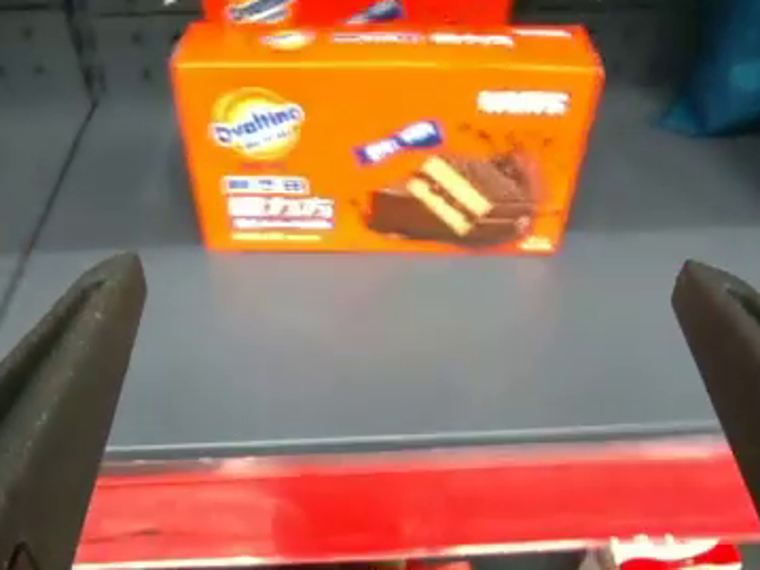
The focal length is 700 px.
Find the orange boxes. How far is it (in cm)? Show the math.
Pixel: (384, 136)
Endpoints: (184, 137), (582, 140)
Apparent size = √((582 − 184)² + (140 − 137)²) = 398 px
True size ≈ 17.2 cm
Depth = focal length × true size / apparent size = 700 × 17.2 / 398 = 30.3 cm
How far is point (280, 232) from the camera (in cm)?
33.6
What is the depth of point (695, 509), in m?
0.27
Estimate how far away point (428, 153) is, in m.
0.30
